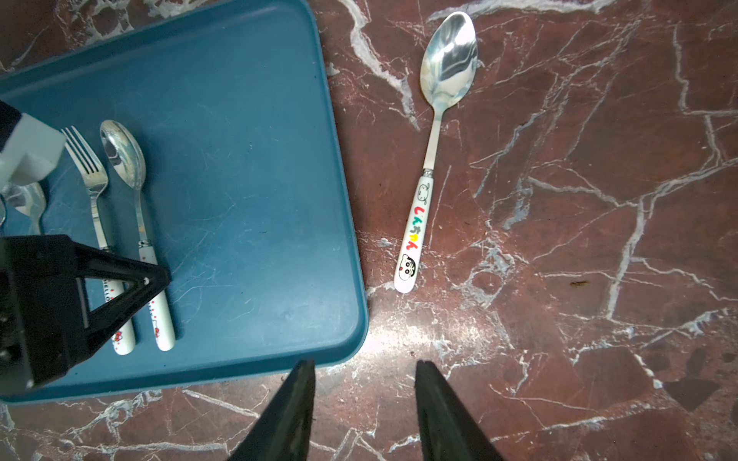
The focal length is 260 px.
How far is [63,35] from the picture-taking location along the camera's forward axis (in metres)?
0.23

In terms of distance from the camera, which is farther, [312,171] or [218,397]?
[218,397]

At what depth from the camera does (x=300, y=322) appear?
0.692ft

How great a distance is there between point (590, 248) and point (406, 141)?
0.497 feet

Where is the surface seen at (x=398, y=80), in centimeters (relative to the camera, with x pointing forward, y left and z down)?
(19.6, -2.7, -10.4)

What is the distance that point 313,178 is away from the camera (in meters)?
0.20

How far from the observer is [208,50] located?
0.21 m

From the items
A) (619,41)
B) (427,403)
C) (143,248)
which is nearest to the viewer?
(427,403)

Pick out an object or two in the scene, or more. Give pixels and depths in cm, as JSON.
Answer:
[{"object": "worktop", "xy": [598, 279], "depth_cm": 18.6}, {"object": "cartoon-handled spoon", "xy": [416, 223], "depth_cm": 18.9}]

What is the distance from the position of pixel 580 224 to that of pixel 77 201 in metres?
0.41

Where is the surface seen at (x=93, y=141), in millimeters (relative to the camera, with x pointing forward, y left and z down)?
(224, 234, -69)

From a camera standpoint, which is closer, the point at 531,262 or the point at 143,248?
the point at 531,262

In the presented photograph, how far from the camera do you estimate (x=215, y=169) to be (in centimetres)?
21.1

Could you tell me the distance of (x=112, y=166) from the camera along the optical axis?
222mm

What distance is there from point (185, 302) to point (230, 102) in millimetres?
160

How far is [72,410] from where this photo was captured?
9.88 inches

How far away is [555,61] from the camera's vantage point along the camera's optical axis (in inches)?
7.15

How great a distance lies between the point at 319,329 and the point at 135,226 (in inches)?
7.05
